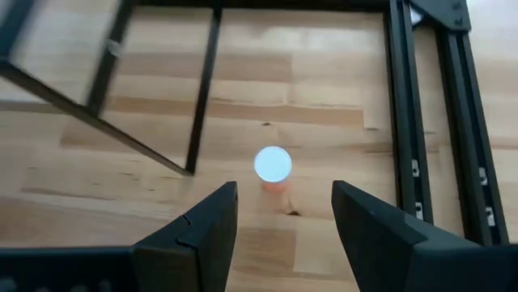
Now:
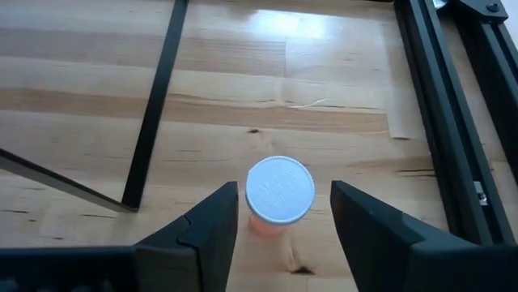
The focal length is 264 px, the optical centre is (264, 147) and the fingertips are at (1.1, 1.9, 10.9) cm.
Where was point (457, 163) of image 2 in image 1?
[404, 148]
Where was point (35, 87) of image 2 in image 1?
[125, 95]
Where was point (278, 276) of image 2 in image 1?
[278, 217]
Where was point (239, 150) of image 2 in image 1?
[257, 137]
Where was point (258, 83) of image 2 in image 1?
[271, 89]
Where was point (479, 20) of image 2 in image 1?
[447, 32]
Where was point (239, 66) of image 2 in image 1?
[258, 75]
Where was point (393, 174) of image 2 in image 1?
[363, 154]
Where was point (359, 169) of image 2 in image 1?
[340, 150]
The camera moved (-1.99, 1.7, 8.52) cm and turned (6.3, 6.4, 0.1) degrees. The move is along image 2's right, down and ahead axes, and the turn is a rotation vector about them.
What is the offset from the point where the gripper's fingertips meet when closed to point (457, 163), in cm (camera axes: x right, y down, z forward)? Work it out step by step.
In image 1: (404, 148)
Lens distortion: small
Corrected for the turn = (404, 148) rotated by (-6.3, -6.4, -0.1) degrees = (369, 176)
Parallax in x = 369 − 457 = -88 px
Pixels from centre = 369 − 264 = 105 px
Depth = (focal length × move right − pixels from centre × move ahead) ÷ parallax = (264 × (-1.99) − 105 × 8.52) ÷ (-88) = (-525.36 − 894.6) ÷ (-88) = -1419.96 ÷ (-88) = 16.1 cm
Right of the camera = (x − centre x) × depth ÷ focal length = (457 − 264) × 16.1 ÷ 264 = 11.8 cm
Down from the camera = (y − centre y) × depth ÷ focal length = (163 − 147) × 16.1 ÷ 264 = 1.0 cm
From the fingertips = (right, down, depth) − fingertips = (11.8, 1.0, 16.1) − (1.1, 1.9, 10.9) = (10.7, -0.9, 5.2) cm
Would the fingertips close on that exact spot? no
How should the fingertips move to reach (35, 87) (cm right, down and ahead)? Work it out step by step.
In image 1: (125, 95)
Lens distortion: small
Corrected for the turn = (125, 95) rotated by (-6.3, -6.4, -0.1) degrees = (87, 122)
Parallax in x = 87 − 35 = 52 px
Pixels from centre = 87 − 264 = -177 px
Depth = (focal length × move right − pixels from centre × move ahead) ÷ parallax = (264 × (-1.99) − (-177) × 8.52) ÷ 52 = (-525.36 − (-1508.04)) ÷ 52 = 982.68 ÷ 52 = 18.9 cm
Right of the camera ≈ -16.7 cm
Down from the camera ≈ -4.3 cm
From the fingertips = (right, down, depth) − fingertips = (-16.7, -4.3, 18.9) − (1.1, 1.9, 10.9) = (-17.8, -6.2, 8.0) cm
Would the fingertips close on that exact spot? no
